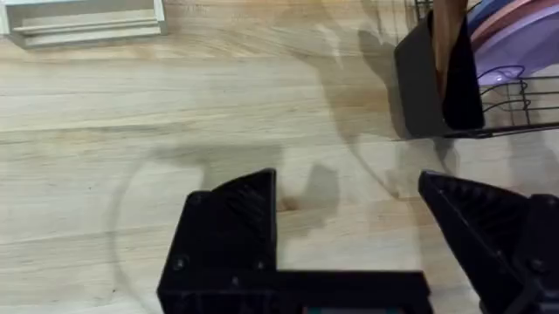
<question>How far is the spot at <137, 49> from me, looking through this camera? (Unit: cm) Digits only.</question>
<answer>43.8</answer>
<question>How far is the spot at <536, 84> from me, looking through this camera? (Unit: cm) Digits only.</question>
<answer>56.4</answer>
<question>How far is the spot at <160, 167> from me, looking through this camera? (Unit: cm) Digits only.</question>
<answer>42.9</answer>
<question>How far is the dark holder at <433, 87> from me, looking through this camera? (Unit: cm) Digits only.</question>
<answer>39.2</answer>
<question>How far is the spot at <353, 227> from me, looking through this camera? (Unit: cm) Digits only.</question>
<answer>47.6</answer>
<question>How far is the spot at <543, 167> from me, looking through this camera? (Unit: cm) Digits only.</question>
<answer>55.3</answer>
